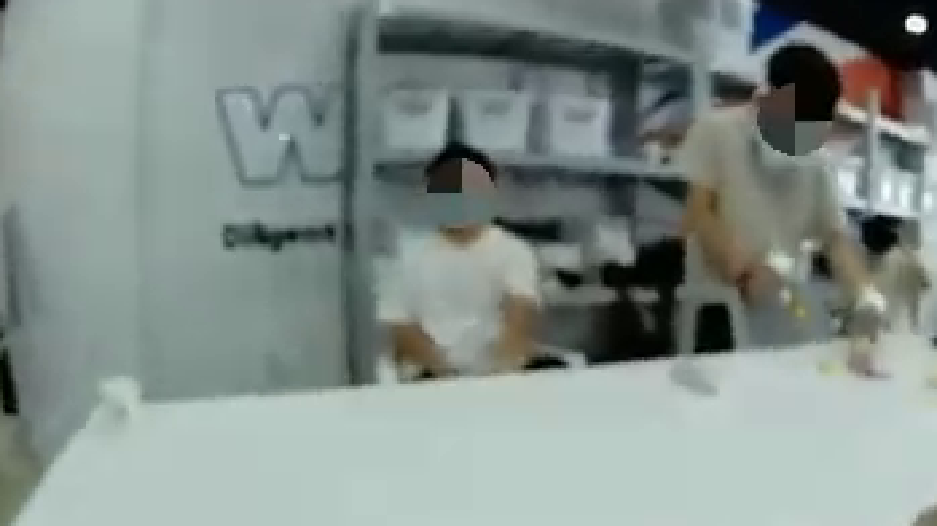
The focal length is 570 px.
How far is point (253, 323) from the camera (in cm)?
256.3
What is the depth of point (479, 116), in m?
2.12
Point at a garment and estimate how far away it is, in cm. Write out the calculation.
Position in the image: (447, 288)
Opposite edges: (430, 333), (495, 225)
Size in pixels = sqrt((495 - 430)**2 + (333 - 225)**2) = 126 px
True size ~ 37.7 cm
Depth = focal length * true size / size in pixels = 570 * 37.7 / 126 = 170.5 cm
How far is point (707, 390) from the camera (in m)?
1.09
